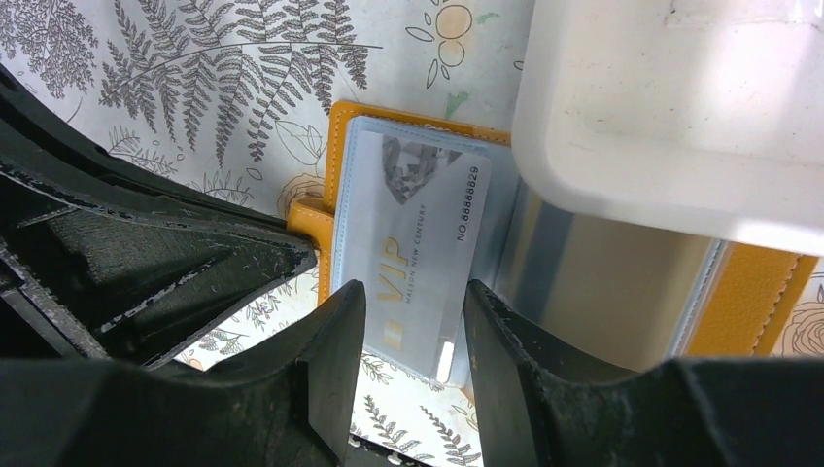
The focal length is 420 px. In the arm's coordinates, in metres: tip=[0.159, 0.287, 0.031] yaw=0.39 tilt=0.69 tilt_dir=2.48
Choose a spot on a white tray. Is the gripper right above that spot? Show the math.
White tray: at (668, 128)
Where the gripper would land: (425, 278)
Gap right in the picture ≈ 0.074 m
Gap up in the picture ≈ 0.056 m
Picture right, in the arm's axes = (cos(yaw), sin(yaw)) = (cos(0.39), sin(0.39)) = (0.925, 0.380)
Picture up, in the arm's axes = (-sin(yaw), cos(yaw)) = (-0.380, 0.925)
Move = gap right × picture right + gap up × picture up = 0.074 × (0.925, 0.380) + 0.056 × (-0.380, 0.925) = (0.047, 0.080) m
New position = tip + move = (0.159, 0.287) + (0.047, 0.080) = (0.206, 0.367) m
Distance to move = √(0.047² + 0.080²) = 0.093 m
Lined up (within 0.02 m)? 0.093 ≥ 0.02, so no
